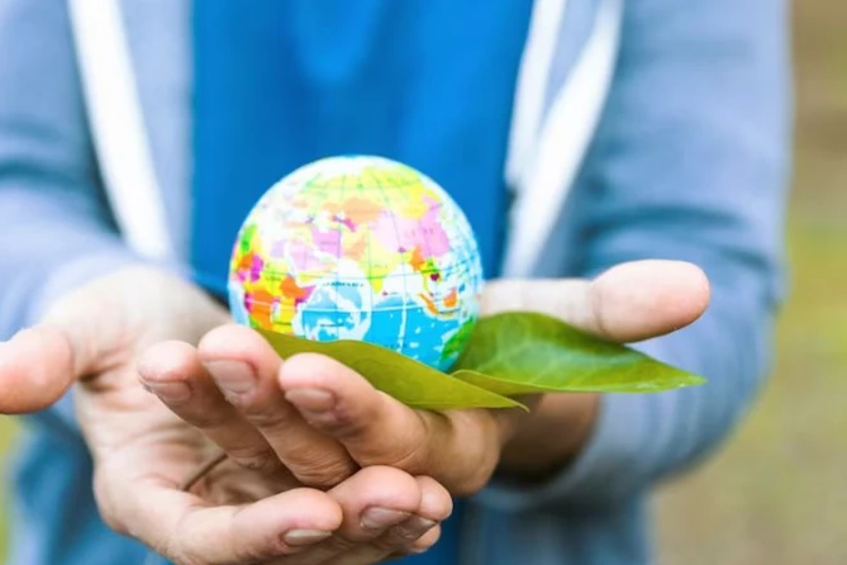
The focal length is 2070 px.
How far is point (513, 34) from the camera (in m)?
0.662
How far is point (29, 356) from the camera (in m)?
0.538
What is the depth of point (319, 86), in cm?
66.2
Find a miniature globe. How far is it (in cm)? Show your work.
Position in the image: (360, 260)
Edge pixels: (238, 237), (481, 283)
Size in pixels = √((481 − 238)² + (283 − 237)²) = 247 px
Real size ≈ 7.0 cm
Depth = focal length × real size ÷ size in pixels = 2070 × 7.0 ÷ 247 = 58.7 cm
